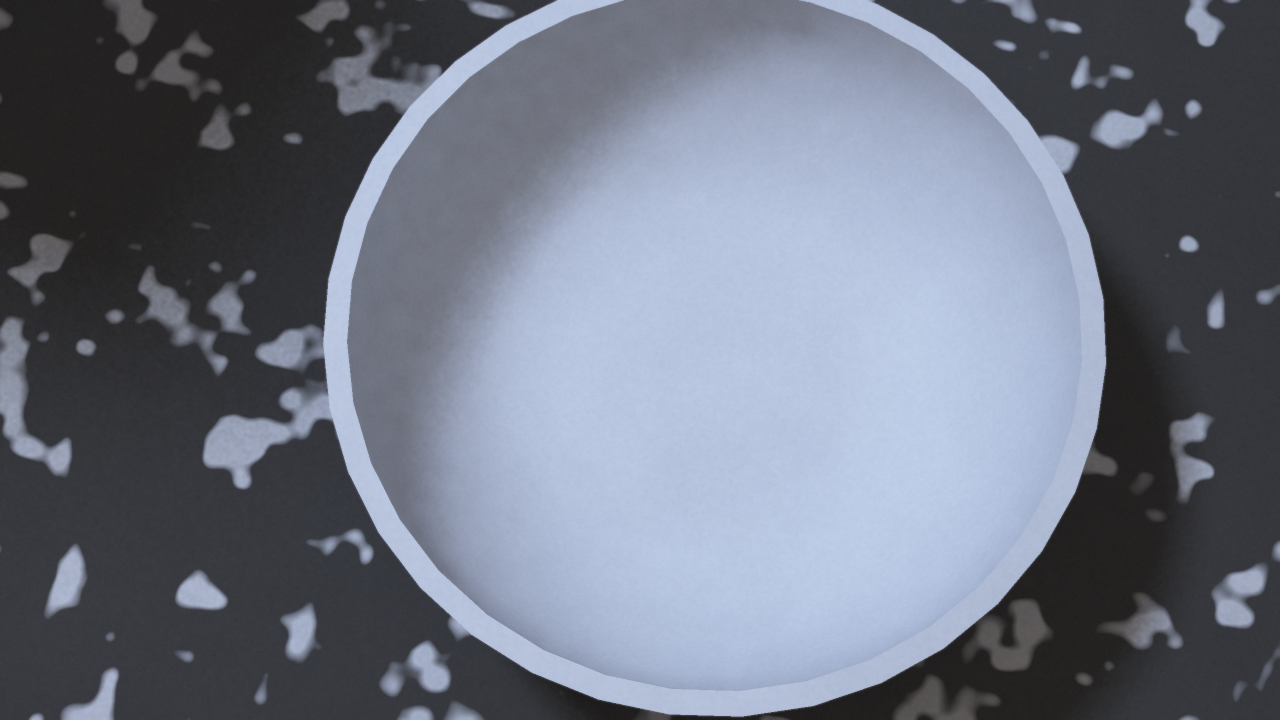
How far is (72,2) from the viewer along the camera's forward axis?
276mm

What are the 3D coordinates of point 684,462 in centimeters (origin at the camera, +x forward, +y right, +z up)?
(25.1, 0.6, -1.4)

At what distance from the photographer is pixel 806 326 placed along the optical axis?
256 millimetres

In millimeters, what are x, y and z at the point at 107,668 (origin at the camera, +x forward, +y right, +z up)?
(248, -73, -42)

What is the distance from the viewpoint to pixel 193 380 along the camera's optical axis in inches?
10.21

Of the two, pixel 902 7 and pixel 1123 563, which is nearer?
pixel 1123 563

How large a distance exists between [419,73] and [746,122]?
0.05 meters

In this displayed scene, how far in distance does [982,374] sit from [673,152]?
0.05 metres

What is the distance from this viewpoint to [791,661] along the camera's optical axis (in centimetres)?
22.9

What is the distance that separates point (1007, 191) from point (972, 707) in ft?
0.23

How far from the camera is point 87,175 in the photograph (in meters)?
0.27

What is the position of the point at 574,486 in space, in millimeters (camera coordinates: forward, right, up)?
(250, -9, -17)

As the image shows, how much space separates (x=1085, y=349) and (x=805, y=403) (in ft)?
0.14

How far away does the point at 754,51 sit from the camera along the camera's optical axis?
0.823 feet

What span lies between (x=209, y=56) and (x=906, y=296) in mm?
111

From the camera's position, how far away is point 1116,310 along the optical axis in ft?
0.85

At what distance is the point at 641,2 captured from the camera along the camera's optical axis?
0.793 ft

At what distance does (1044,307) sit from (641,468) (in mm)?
59

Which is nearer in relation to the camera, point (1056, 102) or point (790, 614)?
point (790, 614)

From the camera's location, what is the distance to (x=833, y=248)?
25.9 cm

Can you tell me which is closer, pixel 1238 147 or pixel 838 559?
pixel 838 559
